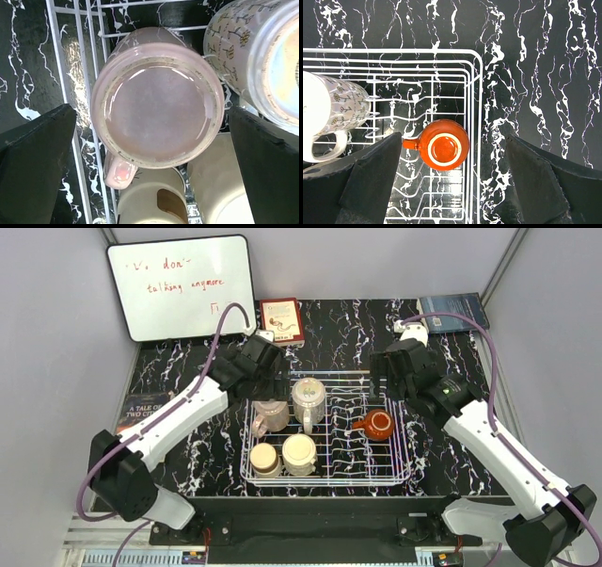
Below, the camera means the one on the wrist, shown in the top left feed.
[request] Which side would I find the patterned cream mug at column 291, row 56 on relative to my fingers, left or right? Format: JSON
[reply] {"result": "right"}
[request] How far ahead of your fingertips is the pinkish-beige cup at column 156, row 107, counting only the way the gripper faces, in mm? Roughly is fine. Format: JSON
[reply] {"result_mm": 8}
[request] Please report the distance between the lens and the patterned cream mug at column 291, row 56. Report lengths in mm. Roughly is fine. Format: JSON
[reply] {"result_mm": 155}
